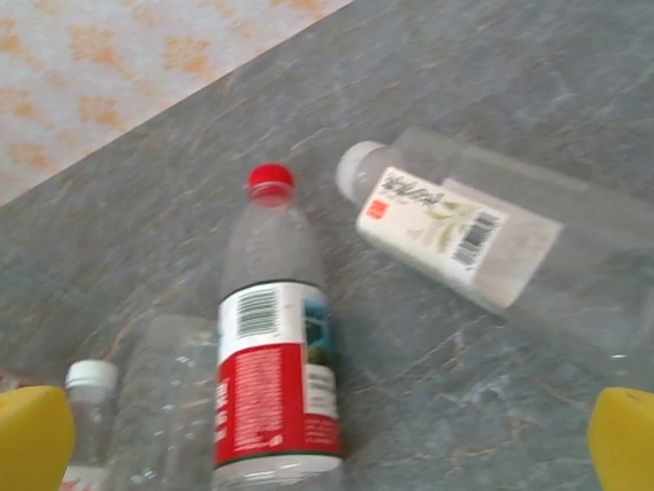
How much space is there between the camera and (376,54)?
419mm

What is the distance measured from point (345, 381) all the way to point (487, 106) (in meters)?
0.194

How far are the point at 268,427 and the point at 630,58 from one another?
0.281 metres

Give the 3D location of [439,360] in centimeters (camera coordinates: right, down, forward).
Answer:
(5.9, 6.0, 27.7)

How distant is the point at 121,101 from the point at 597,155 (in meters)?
0.504

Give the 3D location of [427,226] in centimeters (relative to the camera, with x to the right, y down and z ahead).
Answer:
(4.9, -0.9, 25.7)

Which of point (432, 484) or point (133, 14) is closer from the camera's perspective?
point (432, 484)

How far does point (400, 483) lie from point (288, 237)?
0.469 feet

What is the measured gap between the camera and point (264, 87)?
19.30 inches

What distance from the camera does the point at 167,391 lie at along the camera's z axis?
0.298 meters

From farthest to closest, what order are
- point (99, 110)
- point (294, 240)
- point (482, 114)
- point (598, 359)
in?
point (99, 110), point (482, 114), point (294, 240), point (598, 359)

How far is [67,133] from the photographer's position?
2.072 ft

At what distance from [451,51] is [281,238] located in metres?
0.191

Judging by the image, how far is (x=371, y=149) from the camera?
12.36 inches

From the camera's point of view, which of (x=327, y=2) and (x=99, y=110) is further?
(x=99, y=110)

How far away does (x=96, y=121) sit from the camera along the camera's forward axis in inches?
24.15

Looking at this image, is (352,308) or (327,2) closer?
(352,308)

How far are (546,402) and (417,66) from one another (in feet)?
0.831

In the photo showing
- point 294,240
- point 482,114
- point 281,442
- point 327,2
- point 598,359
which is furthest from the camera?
point 327,2

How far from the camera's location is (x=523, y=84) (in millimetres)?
323

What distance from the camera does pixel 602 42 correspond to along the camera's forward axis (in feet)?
0.999

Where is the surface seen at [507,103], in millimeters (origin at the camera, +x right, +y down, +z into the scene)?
(114, -90, 324)

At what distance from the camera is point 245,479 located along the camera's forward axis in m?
0.243
